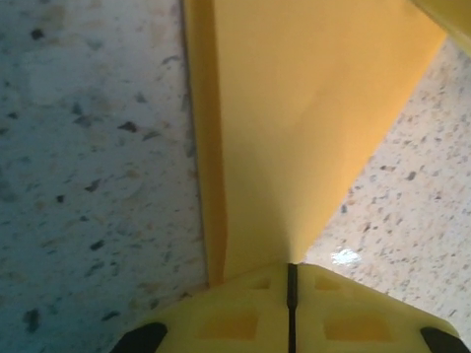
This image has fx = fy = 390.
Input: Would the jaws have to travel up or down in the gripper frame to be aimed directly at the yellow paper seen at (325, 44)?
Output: up
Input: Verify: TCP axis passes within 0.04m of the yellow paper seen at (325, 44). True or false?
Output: false
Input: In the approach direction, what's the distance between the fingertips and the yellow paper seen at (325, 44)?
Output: 1.6cm
